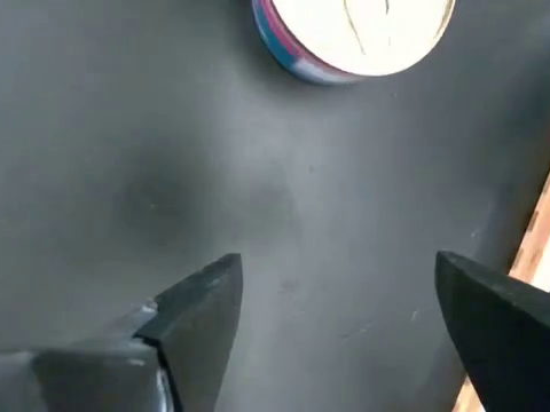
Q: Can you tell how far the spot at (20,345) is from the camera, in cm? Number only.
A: 17.5
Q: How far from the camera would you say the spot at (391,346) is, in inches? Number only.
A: 8.6
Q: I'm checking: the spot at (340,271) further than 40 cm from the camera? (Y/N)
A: N
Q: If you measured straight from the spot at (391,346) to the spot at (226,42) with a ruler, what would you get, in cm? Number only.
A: 19.1
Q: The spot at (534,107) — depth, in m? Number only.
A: 0.222
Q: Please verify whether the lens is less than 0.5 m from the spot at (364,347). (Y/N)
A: Y
